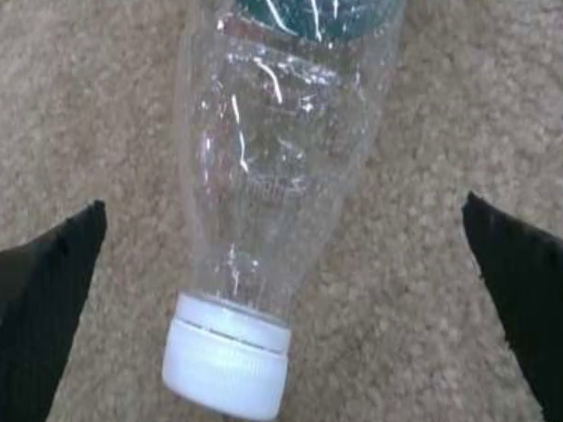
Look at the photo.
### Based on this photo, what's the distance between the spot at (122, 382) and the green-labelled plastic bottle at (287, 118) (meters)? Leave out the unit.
0.091

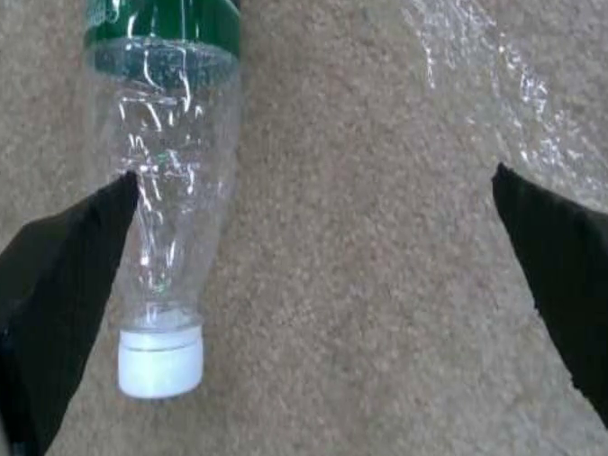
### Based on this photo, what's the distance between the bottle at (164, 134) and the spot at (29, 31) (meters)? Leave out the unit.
0.105

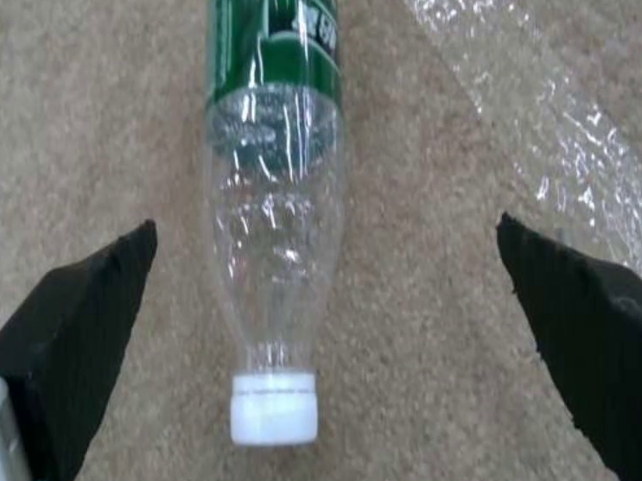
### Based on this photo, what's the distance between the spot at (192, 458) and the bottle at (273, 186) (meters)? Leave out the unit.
0.102

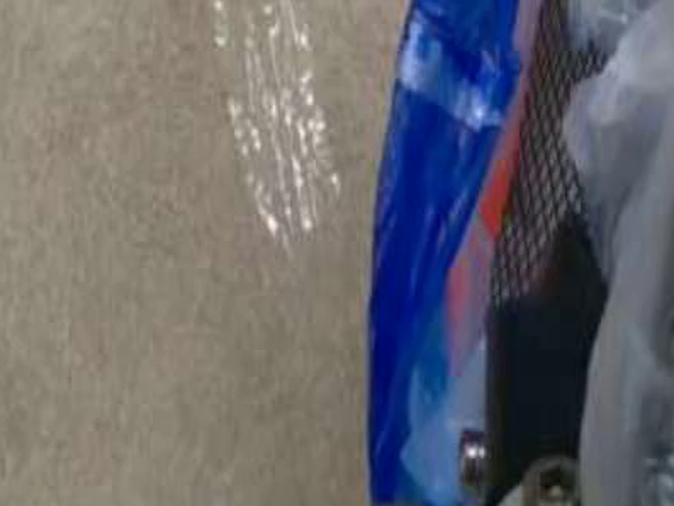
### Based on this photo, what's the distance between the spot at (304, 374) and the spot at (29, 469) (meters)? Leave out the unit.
0.113

